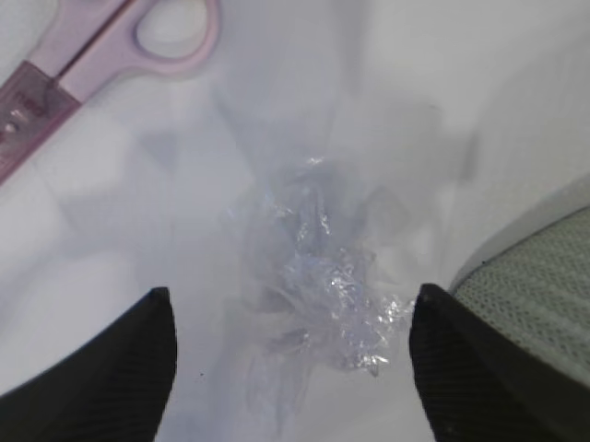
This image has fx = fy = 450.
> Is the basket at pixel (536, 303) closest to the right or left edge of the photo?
right
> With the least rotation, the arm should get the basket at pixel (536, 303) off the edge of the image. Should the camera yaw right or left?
left
